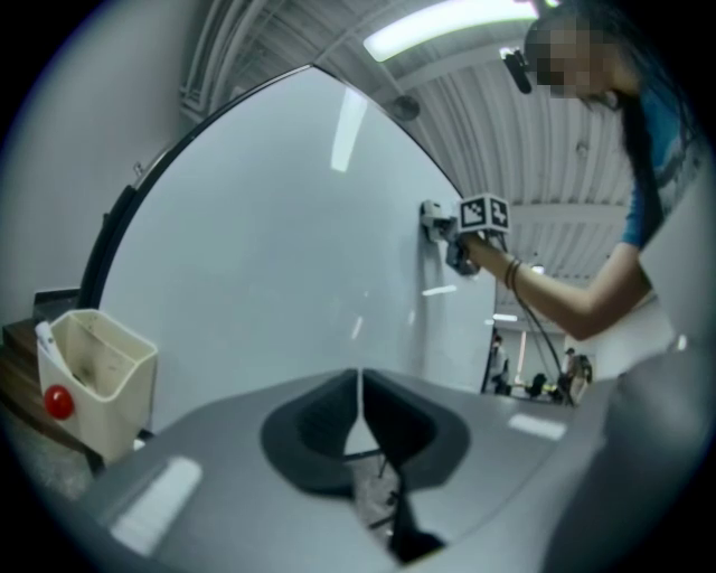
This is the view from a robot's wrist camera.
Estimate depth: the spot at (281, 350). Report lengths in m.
About 0.216 meters
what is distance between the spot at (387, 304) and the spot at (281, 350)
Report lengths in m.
About 0.205 meters
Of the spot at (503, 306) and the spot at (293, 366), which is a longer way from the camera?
The spot at (503, 306)
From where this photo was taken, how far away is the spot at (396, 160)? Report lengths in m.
About 0.388 meters
